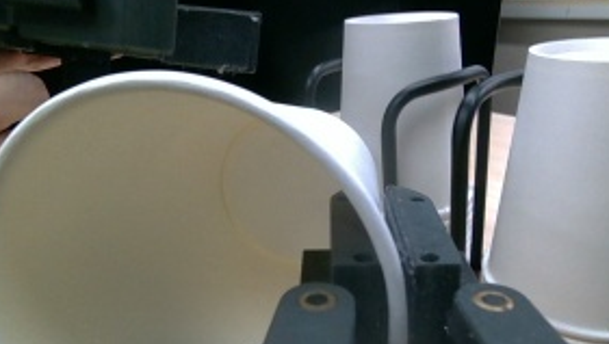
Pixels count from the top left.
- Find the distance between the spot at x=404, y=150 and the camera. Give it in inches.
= 8.5
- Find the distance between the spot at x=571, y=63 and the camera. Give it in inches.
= 5.5
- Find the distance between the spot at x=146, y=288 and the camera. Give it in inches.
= 5.0
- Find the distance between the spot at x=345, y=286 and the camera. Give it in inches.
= 3.0
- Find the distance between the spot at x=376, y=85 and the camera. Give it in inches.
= 8.4
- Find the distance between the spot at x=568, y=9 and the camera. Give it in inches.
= 58.1
